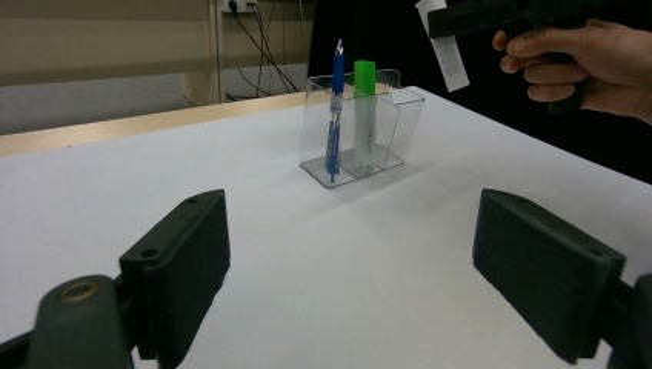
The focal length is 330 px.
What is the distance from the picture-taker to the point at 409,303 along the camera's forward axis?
25.0cm

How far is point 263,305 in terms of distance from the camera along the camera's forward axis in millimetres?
233

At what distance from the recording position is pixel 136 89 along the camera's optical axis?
2.191 m

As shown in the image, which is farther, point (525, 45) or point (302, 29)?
point (302, 29)

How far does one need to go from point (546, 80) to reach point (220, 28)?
1598mm

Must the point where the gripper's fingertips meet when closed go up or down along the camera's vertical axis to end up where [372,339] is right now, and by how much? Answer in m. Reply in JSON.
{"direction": "down", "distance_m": 0.096}

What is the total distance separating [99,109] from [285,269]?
213.2cm

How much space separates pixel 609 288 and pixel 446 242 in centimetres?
25.3

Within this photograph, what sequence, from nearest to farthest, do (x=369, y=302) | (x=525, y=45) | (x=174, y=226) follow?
(x=174, y=226) → (x=369, y=302) → (x=525, y=45)

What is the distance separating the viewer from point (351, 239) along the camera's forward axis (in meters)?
0.299

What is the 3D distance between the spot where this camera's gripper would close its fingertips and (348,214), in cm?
21.5

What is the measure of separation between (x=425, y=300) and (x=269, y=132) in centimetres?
29.4

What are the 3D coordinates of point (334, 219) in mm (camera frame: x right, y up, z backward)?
(8, -33, -319)

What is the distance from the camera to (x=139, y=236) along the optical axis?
0.885 feet

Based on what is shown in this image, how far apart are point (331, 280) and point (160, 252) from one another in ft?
0.672

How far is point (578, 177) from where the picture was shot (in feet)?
1.490

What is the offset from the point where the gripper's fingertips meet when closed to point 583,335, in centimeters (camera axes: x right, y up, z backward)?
(4.5, -2.5, 4.3)

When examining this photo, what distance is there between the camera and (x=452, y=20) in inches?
11.47

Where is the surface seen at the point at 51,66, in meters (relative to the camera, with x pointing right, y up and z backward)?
(-1.083, 0.466, -1.307)

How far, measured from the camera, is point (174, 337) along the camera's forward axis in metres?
0.069

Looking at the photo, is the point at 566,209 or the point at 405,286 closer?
the point at 405,286

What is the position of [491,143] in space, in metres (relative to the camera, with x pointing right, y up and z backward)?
(0.254, 0.063, -0.511)

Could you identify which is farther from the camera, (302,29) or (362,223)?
(302,29)

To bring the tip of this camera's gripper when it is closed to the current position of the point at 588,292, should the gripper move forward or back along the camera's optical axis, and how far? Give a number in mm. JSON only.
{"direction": "back", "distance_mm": 45}

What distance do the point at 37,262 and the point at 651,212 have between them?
62.0cm

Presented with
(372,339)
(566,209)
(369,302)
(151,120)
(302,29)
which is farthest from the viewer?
(302,29)

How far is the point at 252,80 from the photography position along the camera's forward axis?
2085 millimetres
